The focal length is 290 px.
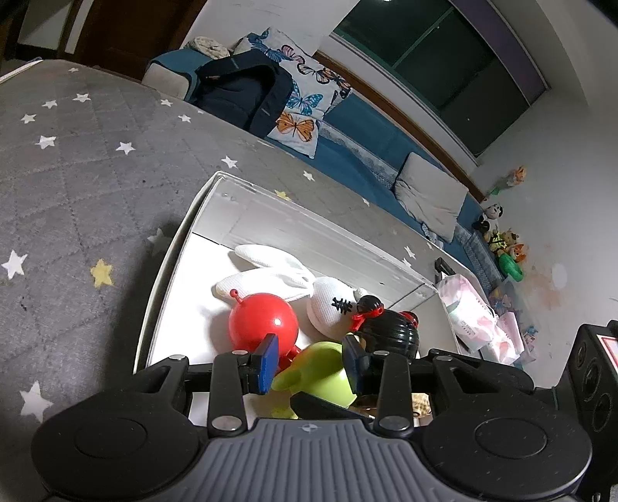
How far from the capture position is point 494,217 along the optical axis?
85.02 inches

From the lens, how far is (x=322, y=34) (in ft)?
4.328

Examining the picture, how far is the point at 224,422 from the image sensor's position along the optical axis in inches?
2.40

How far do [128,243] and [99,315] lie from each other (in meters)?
0.068

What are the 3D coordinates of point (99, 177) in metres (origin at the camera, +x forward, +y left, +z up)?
(0.206, 0.201, 0.089)

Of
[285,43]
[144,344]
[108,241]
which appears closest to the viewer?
[144,344]

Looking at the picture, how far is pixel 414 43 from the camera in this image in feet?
5.866

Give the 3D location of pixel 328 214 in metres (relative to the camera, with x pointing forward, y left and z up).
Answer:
(0.414, -0.024, 0.083)

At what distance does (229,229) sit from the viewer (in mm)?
238

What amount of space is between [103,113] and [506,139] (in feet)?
10.930

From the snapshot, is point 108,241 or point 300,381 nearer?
point 300,381

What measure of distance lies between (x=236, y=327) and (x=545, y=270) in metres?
2.419

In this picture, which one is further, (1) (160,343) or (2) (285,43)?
(2) (285,43)

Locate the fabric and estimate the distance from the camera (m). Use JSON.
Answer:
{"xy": [77, 185], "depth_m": 0.187}

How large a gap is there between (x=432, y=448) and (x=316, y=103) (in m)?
1.572

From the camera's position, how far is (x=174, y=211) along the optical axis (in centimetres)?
24.5

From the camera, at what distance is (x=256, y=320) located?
0.577 feet

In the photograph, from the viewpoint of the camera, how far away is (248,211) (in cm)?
22.6
